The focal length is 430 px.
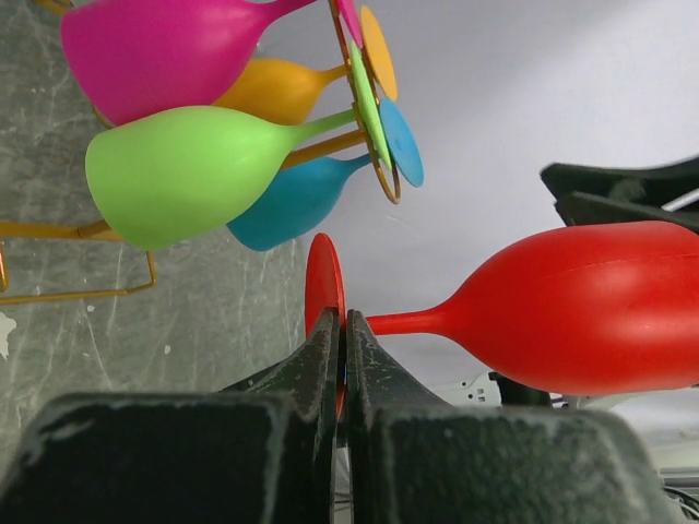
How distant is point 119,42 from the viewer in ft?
0.801

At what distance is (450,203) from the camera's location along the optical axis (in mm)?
850

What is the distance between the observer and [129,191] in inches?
9.56

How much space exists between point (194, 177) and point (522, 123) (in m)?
0.728

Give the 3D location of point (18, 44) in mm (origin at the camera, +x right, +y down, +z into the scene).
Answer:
(-329, -220, 421)

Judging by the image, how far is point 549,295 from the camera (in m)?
0.164

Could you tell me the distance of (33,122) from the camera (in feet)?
1.362

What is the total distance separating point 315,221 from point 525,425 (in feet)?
1.168

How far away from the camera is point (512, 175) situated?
2.660 ft

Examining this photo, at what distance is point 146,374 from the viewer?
470 mm

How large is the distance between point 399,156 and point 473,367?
64.0cm

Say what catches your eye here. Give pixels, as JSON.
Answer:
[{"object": "red wine glass", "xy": [579, 307]}, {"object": "green glass", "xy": [186, 175]}]

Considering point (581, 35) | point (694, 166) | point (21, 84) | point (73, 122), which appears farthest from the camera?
point (581, 35)

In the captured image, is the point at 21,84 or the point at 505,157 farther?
the point at 505,157

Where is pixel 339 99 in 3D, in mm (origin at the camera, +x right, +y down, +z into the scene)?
(-20, -358, 923)

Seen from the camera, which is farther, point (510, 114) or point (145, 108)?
point (510, 114)

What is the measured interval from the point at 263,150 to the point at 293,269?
0.598 m

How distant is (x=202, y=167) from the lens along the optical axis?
0.242 meters
